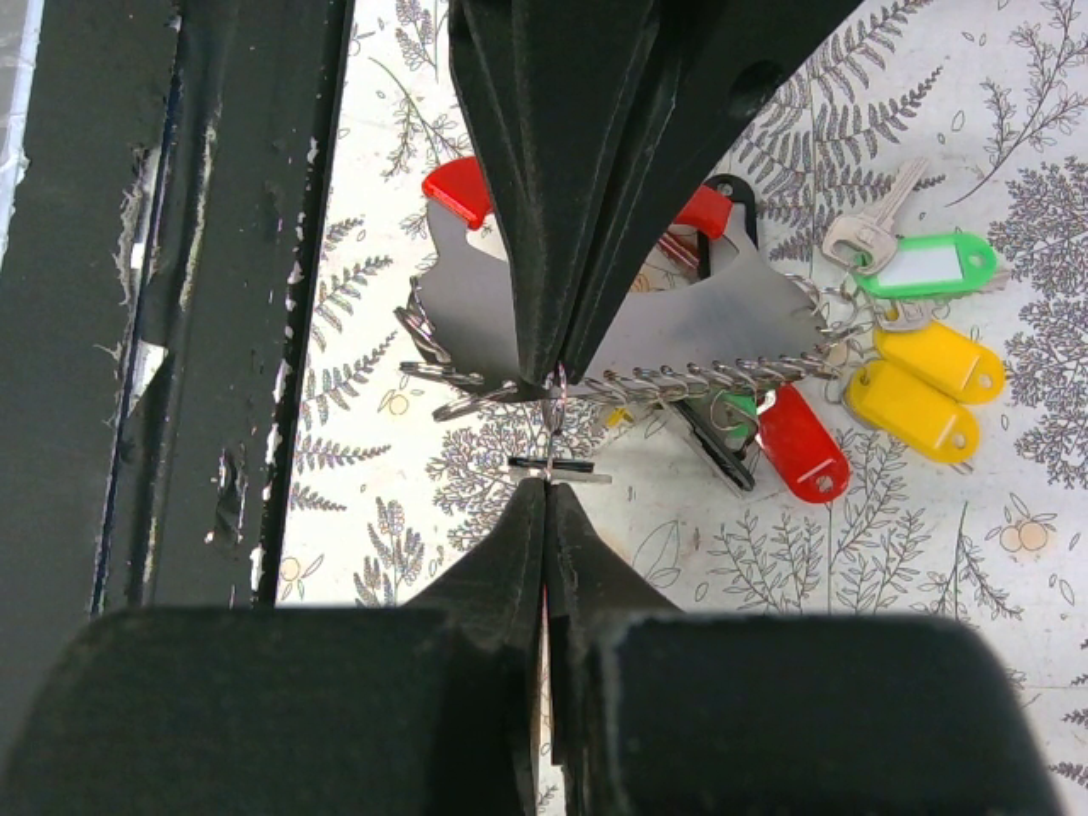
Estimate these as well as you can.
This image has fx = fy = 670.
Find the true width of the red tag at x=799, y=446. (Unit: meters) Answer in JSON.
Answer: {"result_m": 0.021}
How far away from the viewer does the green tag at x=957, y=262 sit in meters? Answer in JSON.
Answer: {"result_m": 0.235}
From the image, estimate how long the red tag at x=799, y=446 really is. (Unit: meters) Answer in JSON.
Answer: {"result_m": 0.039}
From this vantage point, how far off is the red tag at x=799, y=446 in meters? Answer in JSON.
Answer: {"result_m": 0.231}
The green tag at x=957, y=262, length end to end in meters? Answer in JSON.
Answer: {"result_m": 0.039}
